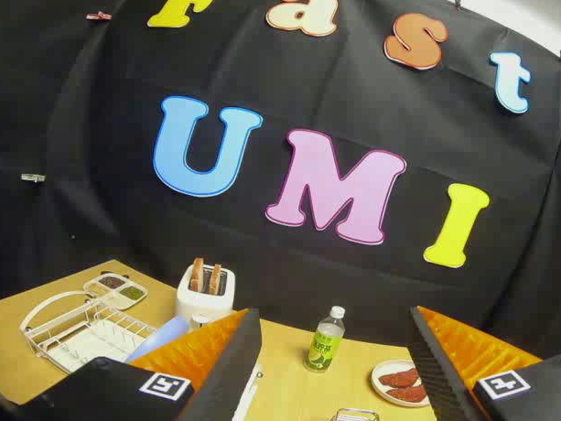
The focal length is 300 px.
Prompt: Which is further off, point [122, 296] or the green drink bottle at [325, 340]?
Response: Point [122, 296].

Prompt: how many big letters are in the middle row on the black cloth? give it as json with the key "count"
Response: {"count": 3}

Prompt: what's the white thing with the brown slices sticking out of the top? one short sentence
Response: it's a toaster with bread in it.

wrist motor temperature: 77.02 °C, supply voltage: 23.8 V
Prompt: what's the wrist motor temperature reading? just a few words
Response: 77.02 °C

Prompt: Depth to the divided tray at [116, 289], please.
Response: 72.9cm.

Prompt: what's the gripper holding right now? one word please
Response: nothing

